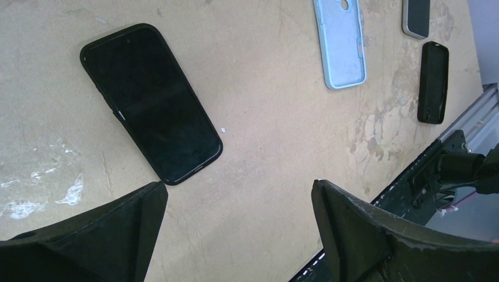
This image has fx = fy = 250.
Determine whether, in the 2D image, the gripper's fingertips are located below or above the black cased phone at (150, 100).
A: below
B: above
A
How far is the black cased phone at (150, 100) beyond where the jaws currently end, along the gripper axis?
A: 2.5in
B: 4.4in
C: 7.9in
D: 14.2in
B
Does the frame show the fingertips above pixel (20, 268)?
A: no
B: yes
B
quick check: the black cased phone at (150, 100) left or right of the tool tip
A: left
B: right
A
